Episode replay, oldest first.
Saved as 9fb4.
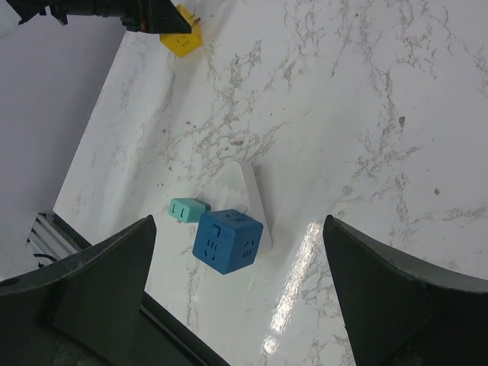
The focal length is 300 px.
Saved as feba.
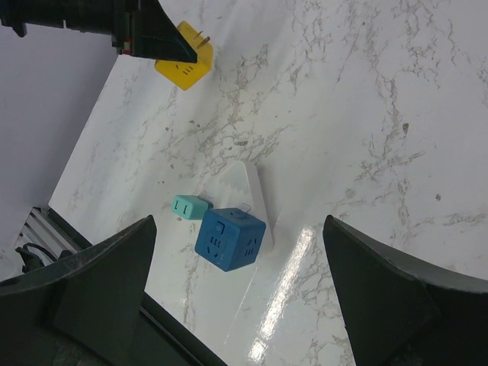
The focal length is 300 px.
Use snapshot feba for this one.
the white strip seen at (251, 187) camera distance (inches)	16.2
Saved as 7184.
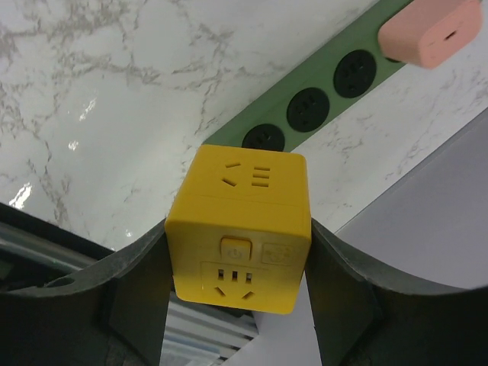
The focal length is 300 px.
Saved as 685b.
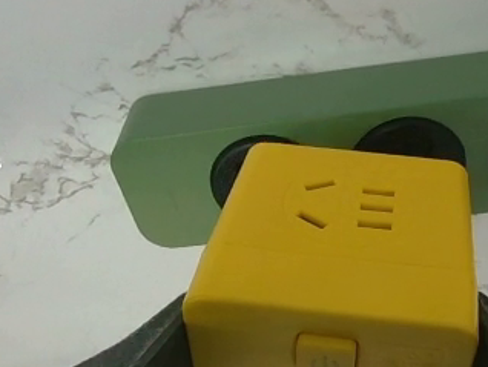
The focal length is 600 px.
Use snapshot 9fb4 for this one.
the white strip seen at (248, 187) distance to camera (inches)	16.1
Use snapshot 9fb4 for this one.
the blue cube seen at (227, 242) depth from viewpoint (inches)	13.6
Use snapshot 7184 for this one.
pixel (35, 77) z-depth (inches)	7.9
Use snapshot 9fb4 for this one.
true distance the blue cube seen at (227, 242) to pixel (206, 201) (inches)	4.5
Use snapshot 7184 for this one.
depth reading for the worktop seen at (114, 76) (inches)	8.4
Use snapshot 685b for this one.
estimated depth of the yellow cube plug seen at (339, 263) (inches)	4.9
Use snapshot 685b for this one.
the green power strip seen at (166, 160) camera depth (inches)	7.7
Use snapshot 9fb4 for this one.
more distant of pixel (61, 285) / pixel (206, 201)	pixel (206, 201)
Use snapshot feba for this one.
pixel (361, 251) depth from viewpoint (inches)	4.1
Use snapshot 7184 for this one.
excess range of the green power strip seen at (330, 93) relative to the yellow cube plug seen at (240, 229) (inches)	4.7
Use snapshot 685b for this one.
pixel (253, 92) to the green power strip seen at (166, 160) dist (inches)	1.4
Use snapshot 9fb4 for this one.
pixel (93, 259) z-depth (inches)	3.6
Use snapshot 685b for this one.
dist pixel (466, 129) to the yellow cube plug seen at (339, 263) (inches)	3.1
